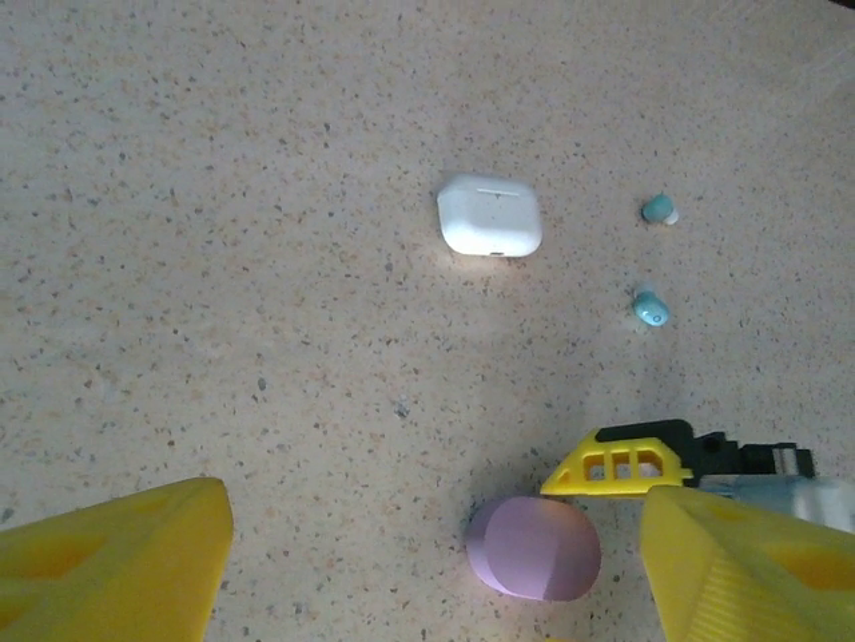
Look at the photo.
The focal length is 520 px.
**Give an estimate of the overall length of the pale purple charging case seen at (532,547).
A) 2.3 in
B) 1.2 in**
A

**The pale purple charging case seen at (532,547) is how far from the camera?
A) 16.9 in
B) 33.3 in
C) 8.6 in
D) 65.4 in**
C

